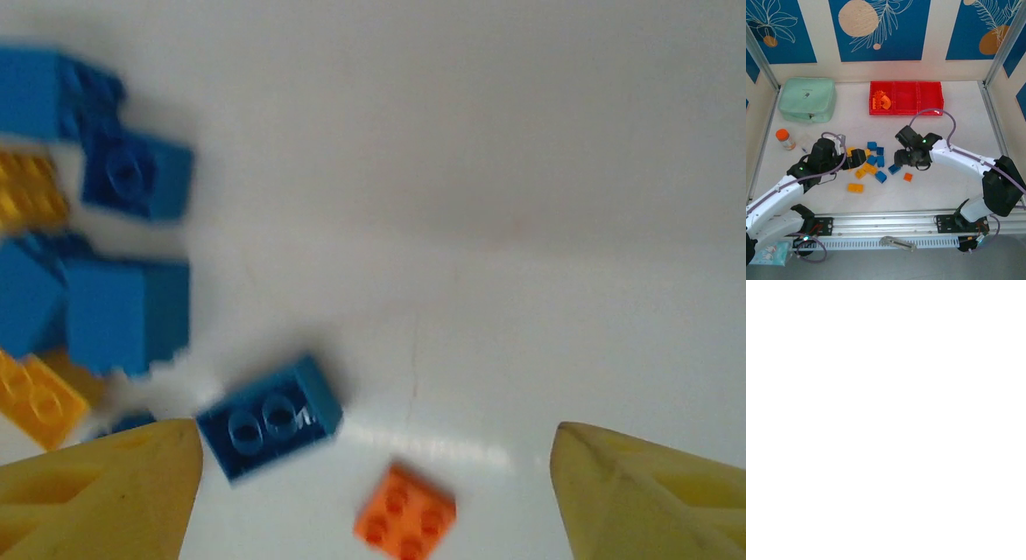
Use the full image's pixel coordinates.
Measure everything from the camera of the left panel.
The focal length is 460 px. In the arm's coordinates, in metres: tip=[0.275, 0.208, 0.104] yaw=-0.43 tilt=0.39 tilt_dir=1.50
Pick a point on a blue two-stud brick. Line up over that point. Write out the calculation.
Blue two-stud brick: at (271, 415)
Where the gripper would land: (406, 341)
Error right in the image ≈ -0.050 m
Error up in the image ≈ -0.026 m
Image right, in the arm's axes = (cos(yaw), sin(yaw)) = (cos(-0.43), sin(-0.43)) = (0.909, -0.417)
Image up, in the arm's axes = (-sin(yaw), cos(yaw)) = (0.417, 0.909)
Move = error right × image right + error up × image up = -0.050 × (0.909, -0.417) + (-0.026) × (0.417, 0.909) = (-0.056, -0.003) m
Target = tip + move = (0.275, 0.208) + (-0.056, -0.003) = (0.219, 0.205) m
Length of the move = √((-0.056)² + (-0.003)²) = 0.056 m
Already lined up (within 0.02 m)? 0.056 ≥ 0.02, so no
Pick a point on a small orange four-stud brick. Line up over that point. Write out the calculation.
Small orange four-stud brick: at (406, 518)
Where the gripper would land: (406, 341)
Error right in the image ≈ 0.002 m
Error up in the image ≈ -0.071 m
Image right, in the arm's axes = (cos(yaw), sin(yaw)) = (cos(-0.43), sin(-0.43)) = (0.909, -0.417)
Image up, in the arm's axes = (-sin(yaw), cos(yaw)) = (0.417, 0.909)
Move = error right × image right + error up × image up = 0.002 × (0.909, -0.417) + (-0.071) × (0.417, 0.909) = (-0.028, -0.065) m
Target = tip + move = (0.275, 0.208) + (-0.028, -0.065) = (0.247, 0.143) m
Length of the move = √((-0.028)² + (-0.065)²) = 0.071 m
Already lined up (within 0.02 m)? 0.071 ≥ 0.02, so no
